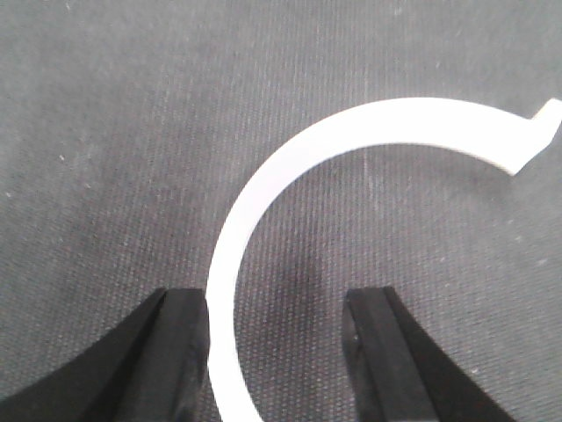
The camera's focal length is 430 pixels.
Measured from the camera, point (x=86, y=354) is 76 mm away.
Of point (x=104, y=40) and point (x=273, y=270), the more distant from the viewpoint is point (x=104, y=40).
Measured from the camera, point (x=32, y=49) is 215 mm away.
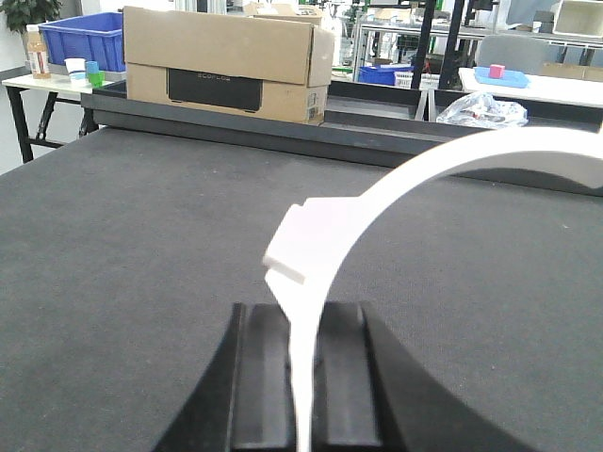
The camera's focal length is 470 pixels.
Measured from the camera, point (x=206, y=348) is 535 mm away.
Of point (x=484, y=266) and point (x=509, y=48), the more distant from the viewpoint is point (x=509, y=48).
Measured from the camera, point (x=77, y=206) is 829 mm away.
